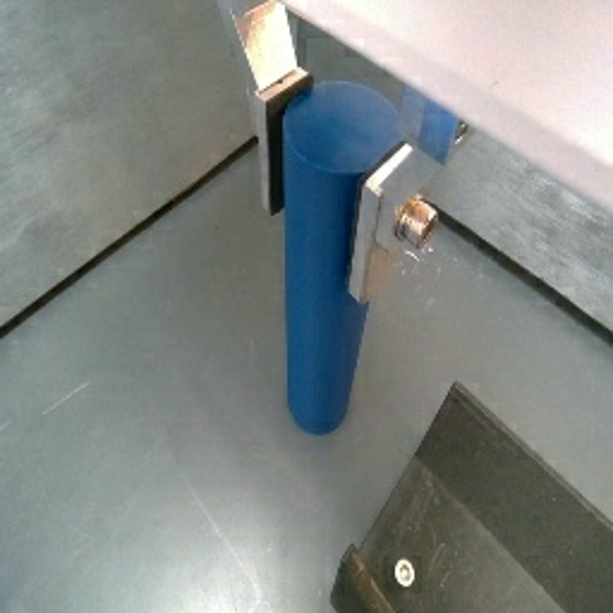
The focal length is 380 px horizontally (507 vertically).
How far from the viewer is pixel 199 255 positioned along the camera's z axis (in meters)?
0.30

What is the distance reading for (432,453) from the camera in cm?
21.4

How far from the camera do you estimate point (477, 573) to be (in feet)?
0.62

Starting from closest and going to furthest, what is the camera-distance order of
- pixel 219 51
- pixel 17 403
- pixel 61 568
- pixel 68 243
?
pixel 61 568, pixel 17 403, pixel 68 243, pixel 219 51

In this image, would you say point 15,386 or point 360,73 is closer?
point 15,386

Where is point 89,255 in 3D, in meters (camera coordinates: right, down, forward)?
(-0.165, -0.032, 0.294)

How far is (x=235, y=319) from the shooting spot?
0.27 metres

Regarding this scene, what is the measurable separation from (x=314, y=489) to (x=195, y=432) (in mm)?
79

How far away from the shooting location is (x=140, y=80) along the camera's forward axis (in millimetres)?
307

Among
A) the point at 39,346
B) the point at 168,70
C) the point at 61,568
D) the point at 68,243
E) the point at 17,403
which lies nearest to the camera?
the point at 61,568

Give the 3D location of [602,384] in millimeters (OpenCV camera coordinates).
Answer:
(202, 38, 247)

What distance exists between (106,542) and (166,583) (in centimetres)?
3.9

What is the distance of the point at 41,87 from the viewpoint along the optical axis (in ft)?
0.89

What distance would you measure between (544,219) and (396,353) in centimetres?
13.6

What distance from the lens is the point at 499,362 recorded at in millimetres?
256

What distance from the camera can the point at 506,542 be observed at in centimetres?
19.5

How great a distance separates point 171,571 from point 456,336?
0.21 meters

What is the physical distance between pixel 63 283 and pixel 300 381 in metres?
0.21

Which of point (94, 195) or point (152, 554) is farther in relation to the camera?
point (94, 195)

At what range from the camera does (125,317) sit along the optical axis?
0.903 ft

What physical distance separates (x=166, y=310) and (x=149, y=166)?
0.335ft

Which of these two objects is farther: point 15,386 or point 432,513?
point 15,386

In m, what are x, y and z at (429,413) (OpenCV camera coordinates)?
(0.083, 0.050, 0.239)
